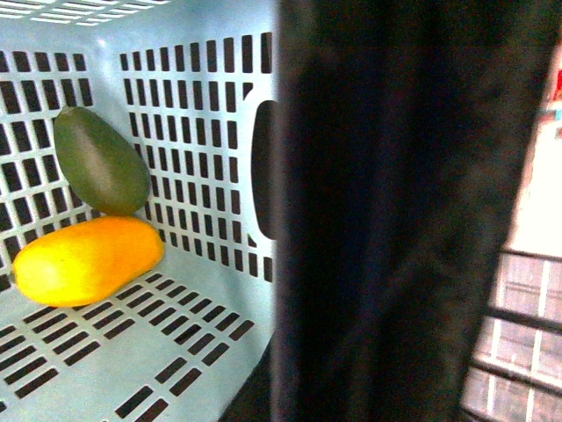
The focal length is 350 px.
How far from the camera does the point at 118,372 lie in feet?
0.78

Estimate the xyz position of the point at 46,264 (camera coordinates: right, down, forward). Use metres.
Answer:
(-0.174, 0.036, 0.259)

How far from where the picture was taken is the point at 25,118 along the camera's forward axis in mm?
265

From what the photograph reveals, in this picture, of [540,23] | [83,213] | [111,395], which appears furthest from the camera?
[83,213]

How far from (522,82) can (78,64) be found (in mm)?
317

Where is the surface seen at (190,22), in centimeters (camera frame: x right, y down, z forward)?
(-6.3, -13.4, 24.1)

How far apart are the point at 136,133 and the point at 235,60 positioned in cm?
11.9

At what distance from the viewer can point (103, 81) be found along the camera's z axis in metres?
0.29

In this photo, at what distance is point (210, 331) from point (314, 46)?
9.53 inches

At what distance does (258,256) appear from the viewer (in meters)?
0.28

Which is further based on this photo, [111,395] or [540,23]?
[111,395]

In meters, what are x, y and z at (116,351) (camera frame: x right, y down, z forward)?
(-0.118, 0.097, 0.251)

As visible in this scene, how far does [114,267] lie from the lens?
0.939ft

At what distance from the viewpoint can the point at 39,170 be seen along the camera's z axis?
0.28 metres

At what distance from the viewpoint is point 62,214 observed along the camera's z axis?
11.98 inches

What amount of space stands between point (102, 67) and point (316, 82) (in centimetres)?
28.3

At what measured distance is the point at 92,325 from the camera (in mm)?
269

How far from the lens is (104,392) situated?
0.22m

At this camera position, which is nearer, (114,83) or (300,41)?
(300,41)

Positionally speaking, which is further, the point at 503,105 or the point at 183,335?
the point at 183,335

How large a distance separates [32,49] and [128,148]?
9.4cm

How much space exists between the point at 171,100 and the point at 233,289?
160 millimetres

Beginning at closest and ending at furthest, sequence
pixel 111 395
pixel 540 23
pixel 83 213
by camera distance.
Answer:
pixel 540 23 → pixel 111 395 → pixel 83 213
